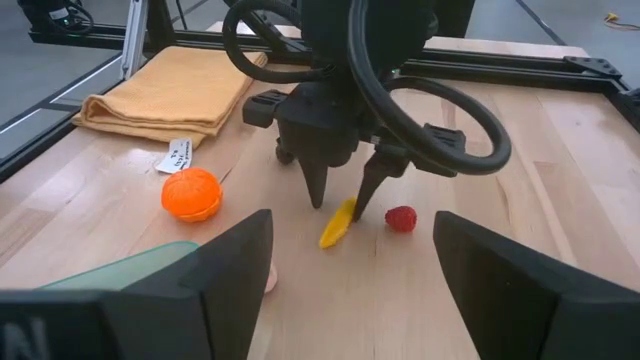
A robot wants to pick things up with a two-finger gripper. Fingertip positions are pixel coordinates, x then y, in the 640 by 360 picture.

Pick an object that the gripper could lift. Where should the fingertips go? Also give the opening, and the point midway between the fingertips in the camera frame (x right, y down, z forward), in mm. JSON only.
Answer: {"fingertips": [[154, 217], [233, 189]], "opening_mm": 74, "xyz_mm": [-117, 25, 304]}

